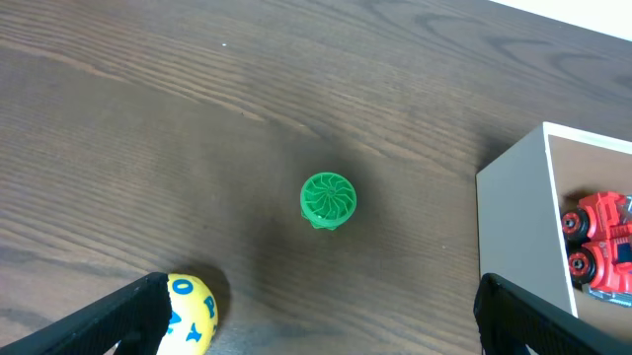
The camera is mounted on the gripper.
(1) Length of the straight line joining pixel (x=467, y=68) and pixel (x=288, y=121)? [centimetres] Roughly is fine.
Solution: Around 26 centimeters.
(2) Is pixel (x=166, y=165) less than 10 centimeters away from where the picture was taken? Reply YES or NO.
Solution: NO
(3) Pixel (x=103, y=275) or pixel (x=104, y=150), farther from camera?
Solution: Pixel (x=104, y=150) is the farther one.
